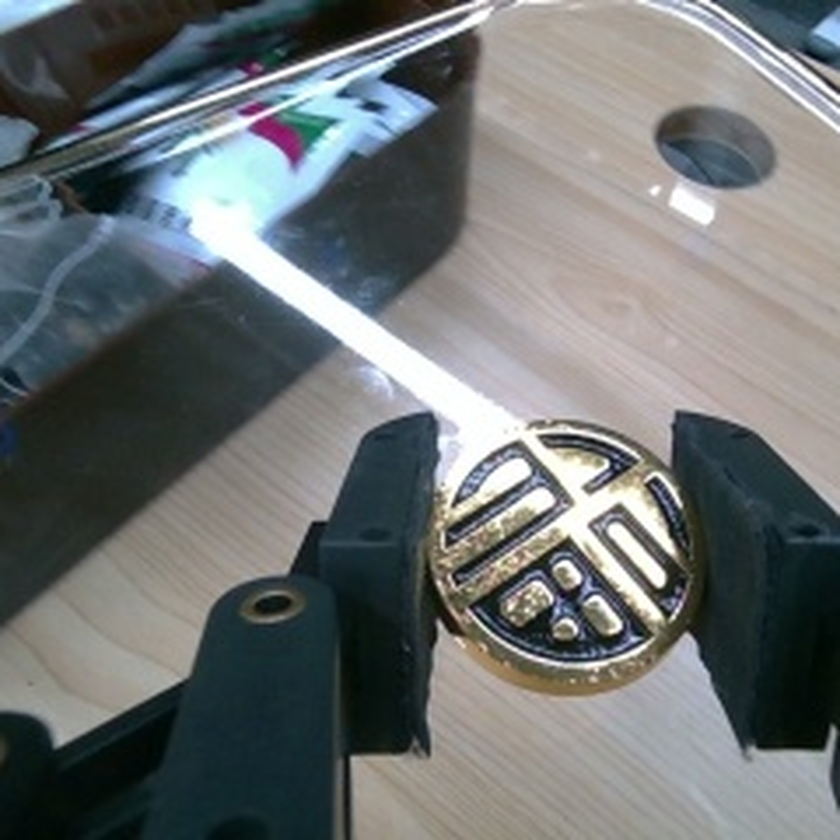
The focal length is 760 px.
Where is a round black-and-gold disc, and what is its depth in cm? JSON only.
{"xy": [565, 568], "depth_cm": 8.4}
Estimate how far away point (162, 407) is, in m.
0.191
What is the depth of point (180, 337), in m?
0.182
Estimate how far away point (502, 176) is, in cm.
28.9
